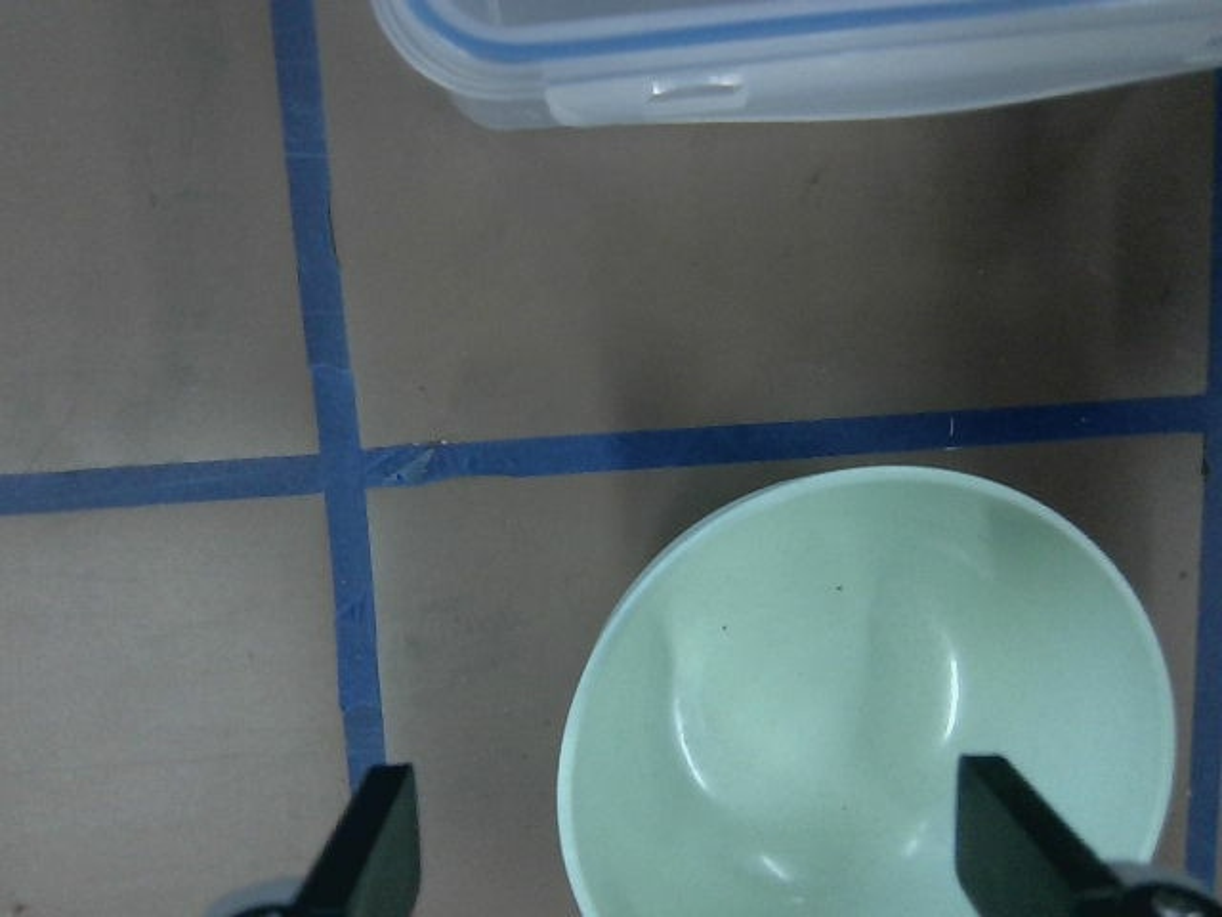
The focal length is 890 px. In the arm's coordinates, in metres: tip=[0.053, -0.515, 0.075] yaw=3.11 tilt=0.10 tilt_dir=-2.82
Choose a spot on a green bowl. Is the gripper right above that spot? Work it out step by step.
Green bowl: at (854, 629)
Spot straight below the gripper: (640, 673)
Offset right in the image ≈ 0.059 m
Offset up in the image ≈ 0.005 m
Image right, in the arm's axes = (cos(yaw), sin(yaw)) = (cos(3.11), sin(3.11)) = (-1.000, 0.032)
Image up, in the arm's axes = (-sin(yaw), cos(yaw)) = (-0.032, -1.000)
Move = offset right × image right + offset up × image up = 0.059 × (-1.000, 0.032) + 0.005 × (-0.032, -1.000) = (-0.059, -0.003) m
Goal = tip + move = (0.053, -0.515) + (-0.059, -0.003) = (-0.006, -0.518) m
Length of the move = √((-0.059)² + (-0.003)²) = 0.059 m
Lined up (within 0.02 m)? 0.059 ≥ 0.02, so no
